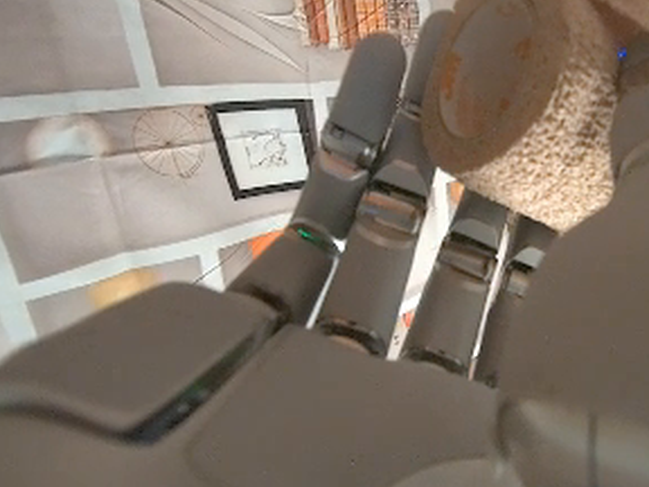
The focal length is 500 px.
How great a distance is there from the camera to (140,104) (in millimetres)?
544

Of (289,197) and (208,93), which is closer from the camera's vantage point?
(208,93)

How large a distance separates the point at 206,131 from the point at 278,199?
10.3cm

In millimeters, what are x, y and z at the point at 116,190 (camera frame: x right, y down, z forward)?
(-179, -45, 536)

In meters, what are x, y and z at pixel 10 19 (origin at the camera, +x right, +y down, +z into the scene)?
(-0.234, -0.163, 0.486)

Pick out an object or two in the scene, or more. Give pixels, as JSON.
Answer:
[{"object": "roll", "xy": [519, 89]}]

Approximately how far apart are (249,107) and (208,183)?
89 mm

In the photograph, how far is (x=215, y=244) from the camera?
0.596m

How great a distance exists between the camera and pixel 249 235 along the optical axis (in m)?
0.617

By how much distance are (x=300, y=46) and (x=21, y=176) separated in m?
0.283

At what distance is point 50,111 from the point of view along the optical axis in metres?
0.503

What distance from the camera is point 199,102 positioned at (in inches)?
22.66

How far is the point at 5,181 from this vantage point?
0.494m

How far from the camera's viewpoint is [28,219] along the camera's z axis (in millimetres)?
506

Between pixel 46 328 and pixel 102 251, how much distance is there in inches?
3.00

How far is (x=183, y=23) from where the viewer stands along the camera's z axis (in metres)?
0.556
